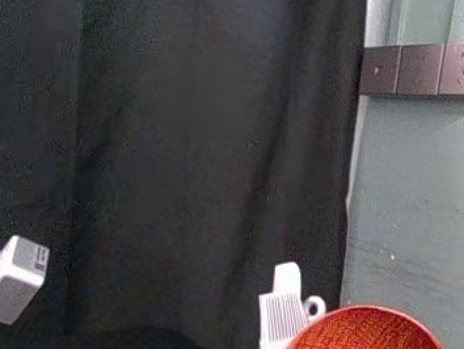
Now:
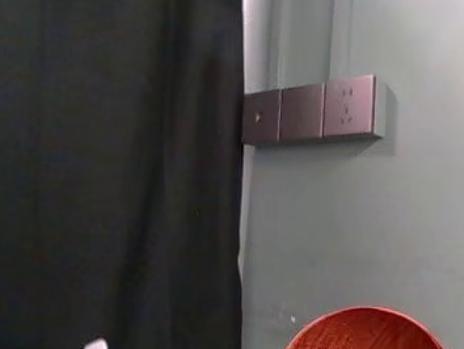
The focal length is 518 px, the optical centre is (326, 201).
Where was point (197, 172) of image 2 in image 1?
[317, 117]
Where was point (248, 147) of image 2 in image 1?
[363, 97]
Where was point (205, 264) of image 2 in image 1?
[317, 200]
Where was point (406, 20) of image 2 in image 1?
out of view
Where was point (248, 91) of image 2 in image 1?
[368, 44]
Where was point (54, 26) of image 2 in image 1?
out of view
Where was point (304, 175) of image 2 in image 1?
[415, 127]
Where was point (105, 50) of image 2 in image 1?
[247, 2]
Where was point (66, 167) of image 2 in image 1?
[210, 107]
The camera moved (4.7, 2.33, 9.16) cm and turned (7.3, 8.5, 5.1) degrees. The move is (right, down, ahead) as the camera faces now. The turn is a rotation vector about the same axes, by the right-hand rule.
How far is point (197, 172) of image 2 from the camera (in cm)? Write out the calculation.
Same point in image 1: (317, 117)
Lens distortion: small
Corrected for the turn = (317, 117) rotated by (-7.3, -8.5, -5.1) degrees = (235, 188)
Disparity in x = 235 - 197 = 38 px
Pixels from centre = 235 - 326 = -91 px
Depth = (focal length * move right - pixels from centre * move ahead) / disparity = (518 * 4.7 - (-91) * 9.16) / 38 = (2434.6 - (-833.56)) / 38 = 3268.16 / 38 = 86.0 cm
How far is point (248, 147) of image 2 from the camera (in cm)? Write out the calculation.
Same point in image 1: (363, 97)
Lens distortion: small
Corrected for the turn = (363, 97) rotated by (-7.3, -8.5, -5.1) degrees = (280, 165)
Disparity in x = 280 - 248 = 32 px
Pixels from centre = 280 - 326 = -46 px
Depth = (focal length * move right - pixels from centre * move ahead) / disparity = (518 * 4.7 - (-46) * 9.16) / 32 = (2434.6 - (-421.36)) / 32 = 2855.96 / 32 = 89.2 cm
